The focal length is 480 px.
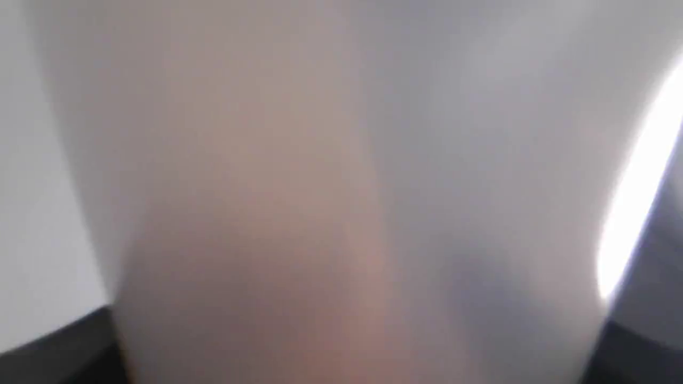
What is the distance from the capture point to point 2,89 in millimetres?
202

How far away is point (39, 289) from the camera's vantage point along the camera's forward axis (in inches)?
8.63

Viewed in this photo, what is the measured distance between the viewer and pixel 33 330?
218 mm

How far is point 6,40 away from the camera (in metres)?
0.203

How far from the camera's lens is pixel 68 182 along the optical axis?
0.752ft

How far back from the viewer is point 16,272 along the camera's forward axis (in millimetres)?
210

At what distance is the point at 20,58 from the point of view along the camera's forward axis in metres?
0.208
